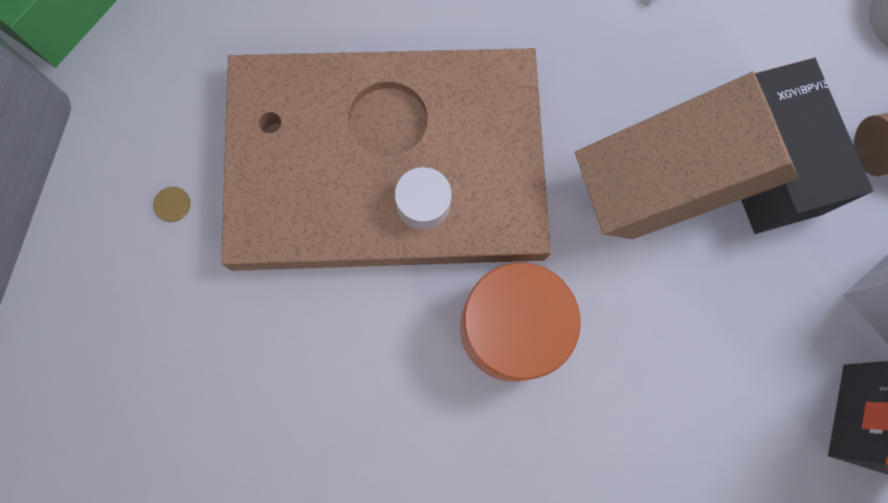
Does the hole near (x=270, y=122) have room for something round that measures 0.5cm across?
yes

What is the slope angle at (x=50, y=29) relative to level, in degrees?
90

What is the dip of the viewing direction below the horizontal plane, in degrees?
78

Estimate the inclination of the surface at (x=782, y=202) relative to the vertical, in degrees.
0

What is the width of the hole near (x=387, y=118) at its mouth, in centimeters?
4.0

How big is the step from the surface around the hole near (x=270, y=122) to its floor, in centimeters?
1.4

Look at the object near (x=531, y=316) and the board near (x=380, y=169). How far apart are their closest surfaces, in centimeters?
0.7

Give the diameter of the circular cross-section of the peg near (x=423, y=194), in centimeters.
2.6

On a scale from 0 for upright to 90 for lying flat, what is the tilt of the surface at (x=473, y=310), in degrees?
90

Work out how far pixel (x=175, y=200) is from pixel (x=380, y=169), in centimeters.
10.6

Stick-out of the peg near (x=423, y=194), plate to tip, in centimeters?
1.6

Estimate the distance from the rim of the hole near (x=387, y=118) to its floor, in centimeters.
0.7

